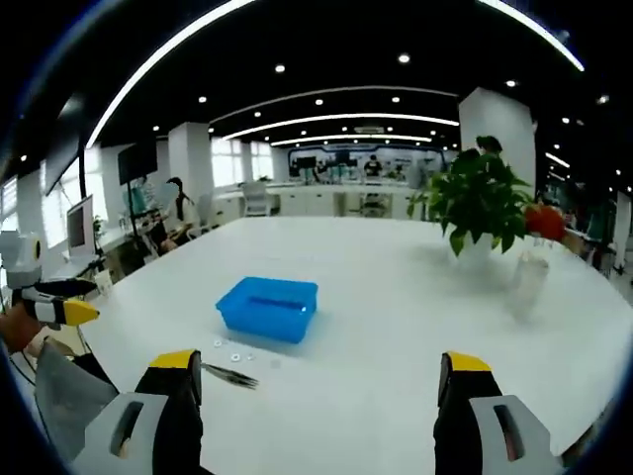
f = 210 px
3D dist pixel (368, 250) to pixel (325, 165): 524.5 centimeters
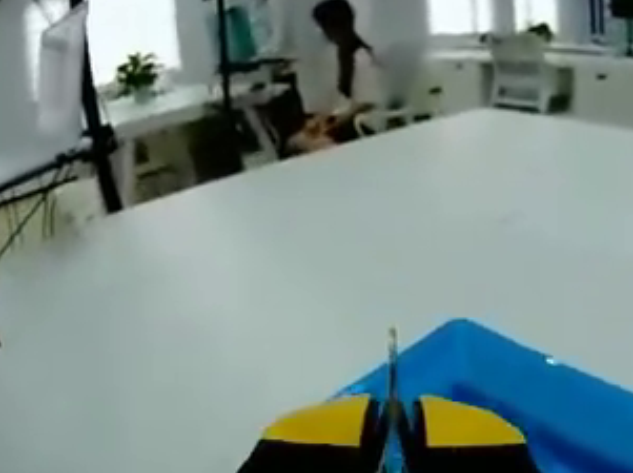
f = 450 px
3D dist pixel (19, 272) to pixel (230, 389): 42.7 centimeters
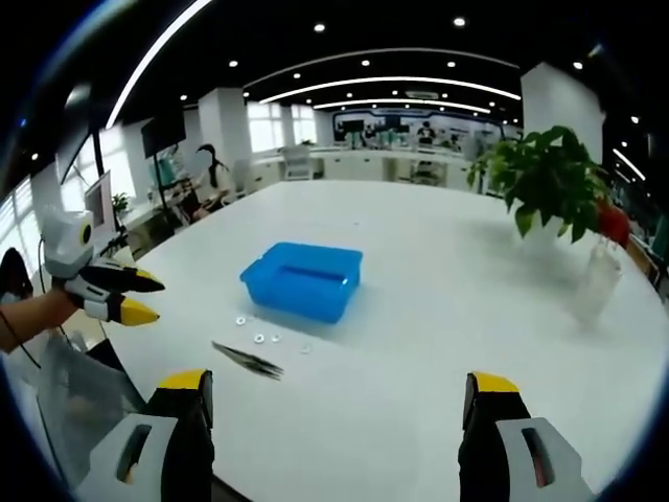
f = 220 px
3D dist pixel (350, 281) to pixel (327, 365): 12.0 centimeters
